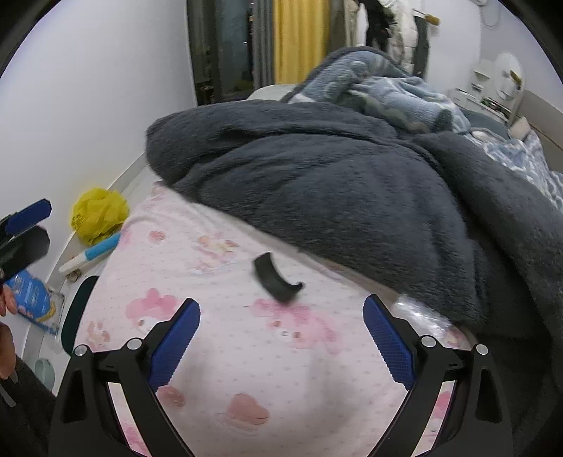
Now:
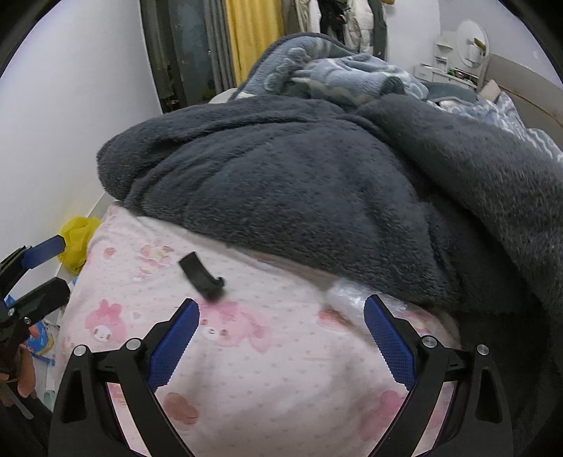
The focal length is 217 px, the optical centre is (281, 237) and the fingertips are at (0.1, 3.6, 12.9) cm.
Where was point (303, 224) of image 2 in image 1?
[385, 244]
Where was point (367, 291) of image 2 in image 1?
[423, 307]
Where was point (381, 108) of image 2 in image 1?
[442, 144]
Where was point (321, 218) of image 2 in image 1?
[400, 241]
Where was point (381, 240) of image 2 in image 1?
[441, 267]
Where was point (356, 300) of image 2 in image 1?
[416, 314]
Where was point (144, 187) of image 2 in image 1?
[207, 174]
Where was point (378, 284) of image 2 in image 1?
[431, 303]
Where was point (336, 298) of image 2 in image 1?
[400, 312]
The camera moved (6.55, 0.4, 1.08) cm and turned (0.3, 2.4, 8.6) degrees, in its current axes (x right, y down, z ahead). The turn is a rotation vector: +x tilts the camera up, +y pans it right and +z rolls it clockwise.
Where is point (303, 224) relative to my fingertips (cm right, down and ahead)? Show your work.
Match in image 1: (385, 244)
Lens distortion: too large to triangulate
Estimated depth ≈ 16.4 cm
Right of the camera = (x - centre x) · depth / focal length = (303 - 281) · 16.4 / 217 = 1.7 cm
Down from the camera = (y - centre y) · depth / focal length = (224 - 237) · 16.4 / 217 = -1.0 cm
From the fingertips = (right, down, depth) - fingertips = (1.7, -1.0, 16.4) - (0.1, 3.6, 12.9) = (1.6, -4.6, 3.5) cm
Between the fingers? no
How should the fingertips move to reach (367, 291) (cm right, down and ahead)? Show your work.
Match in image 1: (423, 307)
Lens distortion: too large to triangulate
Estimated depth ≈ 14.8 cm
Right of the camera ≈ 6.4 cm
Down from the camera ≈ 4.0 cm
From the fingertips = (right, down, depth) - fingertips = (6.4, 4.0, 14.8) - (0.1, 3.6, 12.9) = (6.3, 0.4, 1.9) cm
Between the fingers? no
